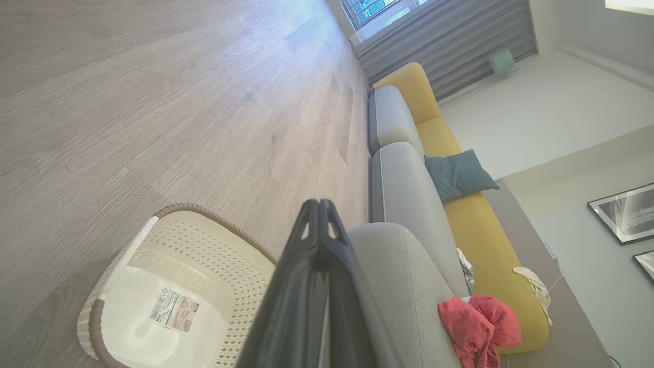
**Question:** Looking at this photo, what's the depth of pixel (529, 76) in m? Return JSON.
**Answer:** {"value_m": 3.09}

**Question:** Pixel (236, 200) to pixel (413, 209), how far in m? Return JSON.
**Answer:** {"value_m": 0.94}

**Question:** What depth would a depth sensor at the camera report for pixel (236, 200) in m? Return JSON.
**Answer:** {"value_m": 0.67}

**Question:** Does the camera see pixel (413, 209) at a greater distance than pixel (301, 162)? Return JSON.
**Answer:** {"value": true}

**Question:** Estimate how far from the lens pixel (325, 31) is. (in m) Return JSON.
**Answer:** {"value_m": 2.33}

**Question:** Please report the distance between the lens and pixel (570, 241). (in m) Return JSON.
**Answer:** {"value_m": 1.88}

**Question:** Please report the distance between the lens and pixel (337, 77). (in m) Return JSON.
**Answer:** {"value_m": 2.07}

